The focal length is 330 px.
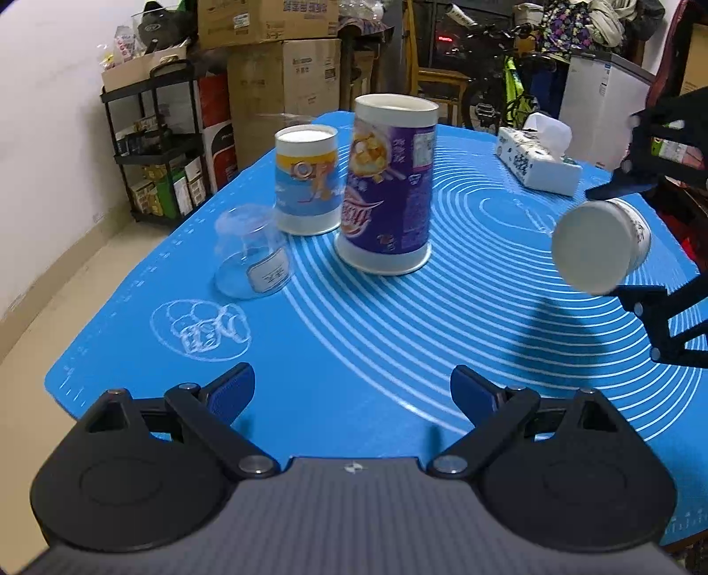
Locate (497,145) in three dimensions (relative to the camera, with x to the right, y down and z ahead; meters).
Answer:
(0.225, -0.226, 0.451)

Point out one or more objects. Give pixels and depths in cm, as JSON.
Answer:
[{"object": "blue mat", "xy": [354, 354], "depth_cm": 19.1}]

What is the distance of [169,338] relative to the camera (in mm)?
190

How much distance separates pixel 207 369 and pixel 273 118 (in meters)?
0.947

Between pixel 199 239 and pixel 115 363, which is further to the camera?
pixel 199 239

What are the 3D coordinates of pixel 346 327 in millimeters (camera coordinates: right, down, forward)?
(-5, 24, 206)

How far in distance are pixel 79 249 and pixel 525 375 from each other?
131.0 cm

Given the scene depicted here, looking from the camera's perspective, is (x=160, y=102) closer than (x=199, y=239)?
No

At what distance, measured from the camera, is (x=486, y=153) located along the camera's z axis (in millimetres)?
464

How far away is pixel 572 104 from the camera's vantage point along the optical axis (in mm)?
1286

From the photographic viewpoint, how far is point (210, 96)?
2.879 feet

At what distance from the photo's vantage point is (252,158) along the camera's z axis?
1041 millimetres

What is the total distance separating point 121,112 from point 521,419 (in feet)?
4.282

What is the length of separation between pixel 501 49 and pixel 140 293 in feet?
5.328

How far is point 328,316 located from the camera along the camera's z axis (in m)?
0.213

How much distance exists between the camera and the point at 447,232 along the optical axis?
0.289 metres

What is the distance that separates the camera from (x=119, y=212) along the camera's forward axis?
1009 mm

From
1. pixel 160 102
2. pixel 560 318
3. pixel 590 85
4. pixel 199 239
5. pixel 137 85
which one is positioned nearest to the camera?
pixel 560 318
